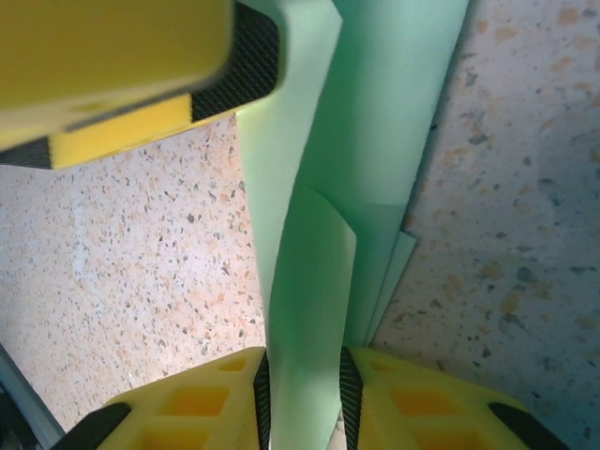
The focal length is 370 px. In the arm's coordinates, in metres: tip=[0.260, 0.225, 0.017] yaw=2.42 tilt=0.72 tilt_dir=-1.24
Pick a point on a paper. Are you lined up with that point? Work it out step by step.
Paper: pixel (319, 281)
Spot straight below the gripper: (317, 358)
Offset right in the picture ~ 0.001 m
Offset up in the picture ~ 0.021 m
Picture right, in the arm's axes = (cos(yaw), sin(yaw)) = (cos(2.42), sin(2.42)) = (-0.751, 0.661)
Picture up, in the arm's axes = (-sin(yaw), cos(yaw)) = (-0.661, -0.751)
Move = offset right * picture right + offset up * picture up = 0.001 * (-0.751, 0.661) + 0.021 * (-0.661, -0.751) = (-0.015, -0.015) m
New position = tip + move = (0.260, 0.225) + (-0.015, -0.015) = (0.245, 0.210) m
Distance to move = sqrt((-0.015)**2 + (-0.015)**2) = 0.021 m
Lined up (within 0.02 m)? 0.021 >= 0.02, so no
